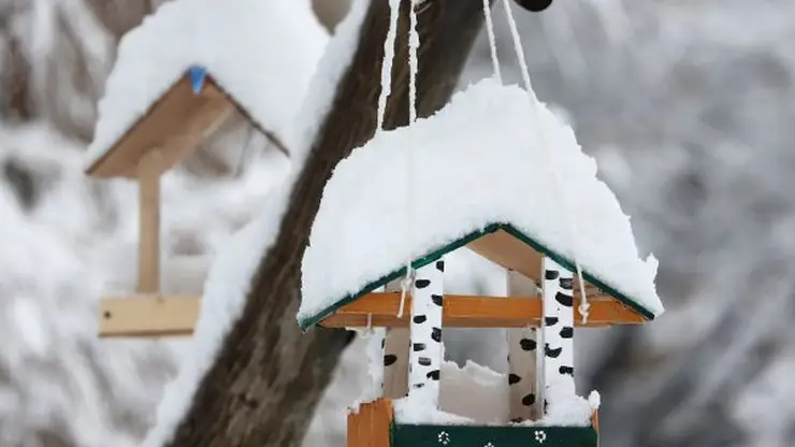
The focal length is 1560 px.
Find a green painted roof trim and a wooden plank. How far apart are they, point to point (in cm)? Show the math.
Green painted roof trim: at (460, 243), depth: about 113.0 cm
Wooden plank: at (475, 312), depth: about 119.1 cm
Offset in the image plane: about 5.5 cm
Depth offset = 119.1 - 113.0 = 6.1 cm
Straight-line distance = sqrt(offset in the image plane^2 + depth offset^2) = sqrt(5.5^2 + 6.1^2) = 8.2 cm
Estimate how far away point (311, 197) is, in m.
1.621
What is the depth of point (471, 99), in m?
1.238
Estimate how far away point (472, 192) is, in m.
1.146
